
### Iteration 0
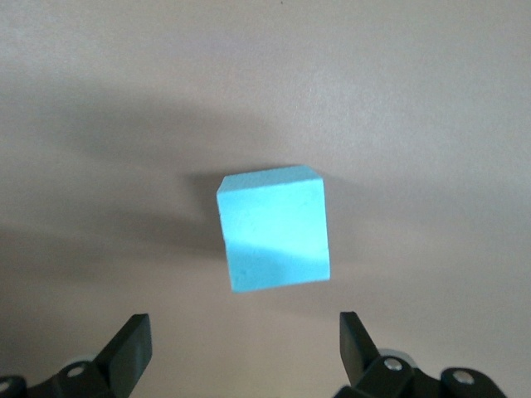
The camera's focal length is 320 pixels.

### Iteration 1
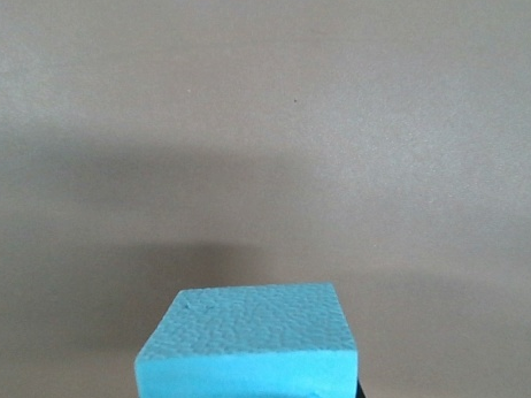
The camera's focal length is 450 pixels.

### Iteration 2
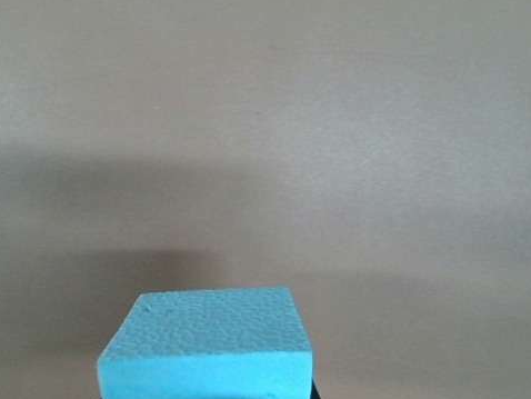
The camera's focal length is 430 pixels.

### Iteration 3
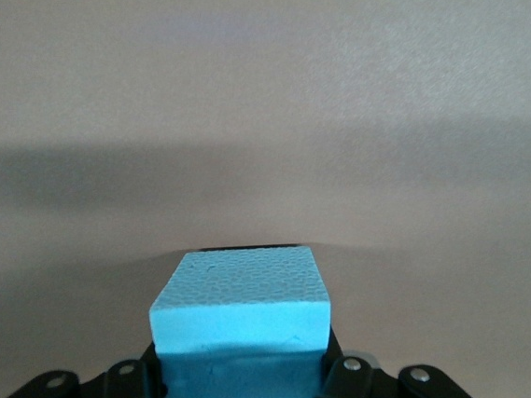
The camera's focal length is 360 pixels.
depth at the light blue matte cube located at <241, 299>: 4.7 inches
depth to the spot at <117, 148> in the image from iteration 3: 6.6 inches
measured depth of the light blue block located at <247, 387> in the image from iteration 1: 4.4 inches
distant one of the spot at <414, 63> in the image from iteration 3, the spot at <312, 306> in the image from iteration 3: the spot at <414, 63> in the image from iteration 3
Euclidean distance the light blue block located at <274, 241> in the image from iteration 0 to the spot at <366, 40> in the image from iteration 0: 5.7 inches
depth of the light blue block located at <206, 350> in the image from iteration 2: 4.5 inches
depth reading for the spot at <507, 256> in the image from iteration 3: 7.0 inches
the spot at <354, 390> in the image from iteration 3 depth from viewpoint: 3.9 inches
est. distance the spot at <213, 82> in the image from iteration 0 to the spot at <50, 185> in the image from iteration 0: 5.1 inches
